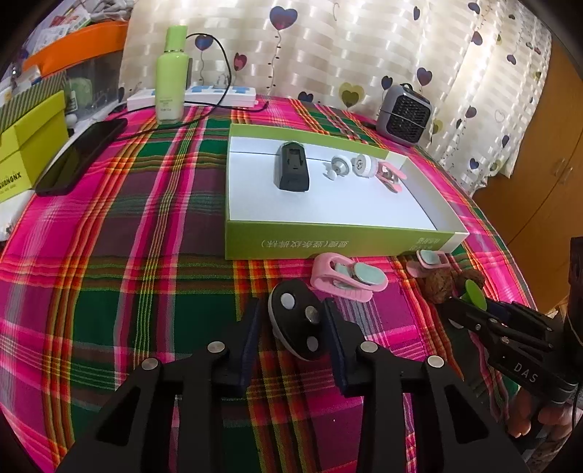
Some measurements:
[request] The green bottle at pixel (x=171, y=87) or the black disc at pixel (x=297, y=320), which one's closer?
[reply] Going with the black disc.
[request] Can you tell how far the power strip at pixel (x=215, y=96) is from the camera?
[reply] Depth: 31.7 centimeters.
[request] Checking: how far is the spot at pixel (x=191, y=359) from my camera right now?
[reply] Estimated at 6.9 centimeters.
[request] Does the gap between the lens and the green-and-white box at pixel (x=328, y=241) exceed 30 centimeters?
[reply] no
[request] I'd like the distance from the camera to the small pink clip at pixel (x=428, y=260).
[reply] Around 16.1 centimeters.
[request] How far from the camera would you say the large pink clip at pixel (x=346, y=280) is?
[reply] The depth is 13.2 centimeters.
